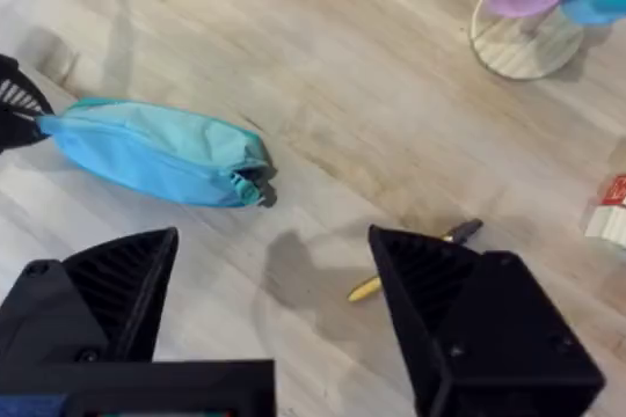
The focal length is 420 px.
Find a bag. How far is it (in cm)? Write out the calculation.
Position in the image: (166, 151)
Endpoints: (37, 120), (262, 176)
Size in the image = sqrt((262 - 37)^2 + (176 - 120)^2) = 232 px
Actual size ≈ 21.3 cm
Depth = focal length * actual size / size in the image = 420 * 21.3 / 232 = 38.6 cm
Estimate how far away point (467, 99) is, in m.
0.419
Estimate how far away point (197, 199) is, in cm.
39.9
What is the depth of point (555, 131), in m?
0.406
